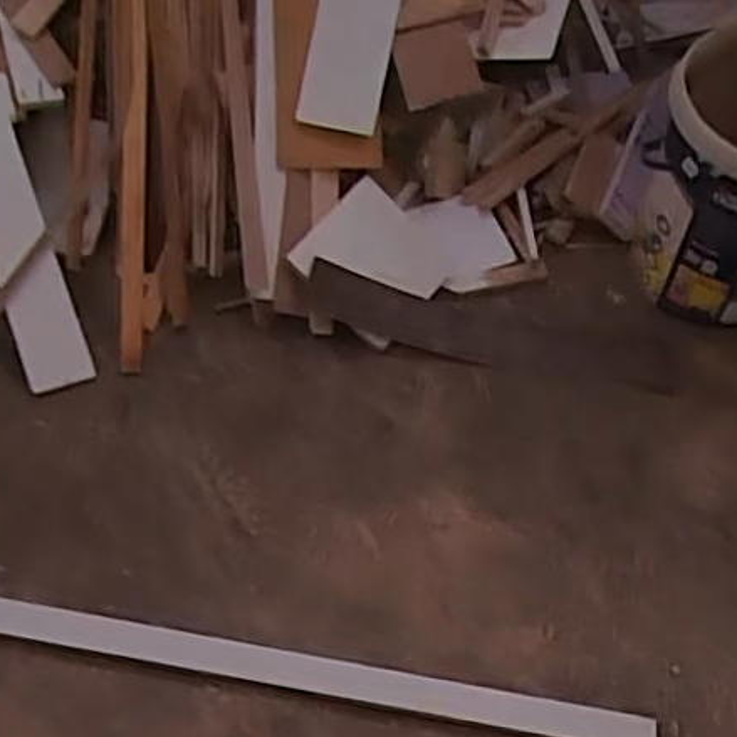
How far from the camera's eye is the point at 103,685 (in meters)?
1.149

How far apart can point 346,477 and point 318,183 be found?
1.433 feet

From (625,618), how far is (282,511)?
467mm

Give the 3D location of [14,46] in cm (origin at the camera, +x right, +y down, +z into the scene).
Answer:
(-52.4, -47.7, 143.8)

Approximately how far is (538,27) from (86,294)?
0.767 meters

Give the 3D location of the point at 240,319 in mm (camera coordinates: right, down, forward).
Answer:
(-187, -72, 1423)

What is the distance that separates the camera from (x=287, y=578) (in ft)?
3.992

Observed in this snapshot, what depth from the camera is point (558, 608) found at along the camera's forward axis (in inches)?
48.28

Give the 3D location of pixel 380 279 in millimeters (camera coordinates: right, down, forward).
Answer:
(18, -132, 1426)

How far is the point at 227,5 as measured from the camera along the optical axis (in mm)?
1419

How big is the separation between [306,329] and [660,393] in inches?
21.06

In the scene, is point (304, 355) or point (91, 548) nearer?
point (91, 548)

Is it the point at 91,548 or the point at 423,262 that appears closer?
the point at 91,548

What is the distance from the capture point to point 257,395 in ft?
4.575

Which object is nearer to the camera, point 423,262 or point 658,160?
point 658,160

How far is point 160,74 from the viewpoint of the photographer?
4.670 feet

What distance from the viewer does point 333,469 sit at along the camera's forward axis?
1.369m

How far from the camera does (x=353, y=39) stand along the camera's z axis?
1411 millimetres

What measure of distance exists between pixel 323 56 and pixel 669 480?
2.593ft

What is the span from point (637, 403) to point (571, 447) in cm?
12.6

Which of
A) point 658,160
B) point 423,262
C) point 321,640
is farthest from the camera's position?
point 423,262

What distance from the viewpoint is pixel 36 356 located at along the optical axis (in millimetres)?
1372

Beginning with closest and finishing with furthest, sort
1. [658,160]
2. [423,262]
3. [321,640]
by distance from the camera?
[321,640] → [658,160] → [423,262]
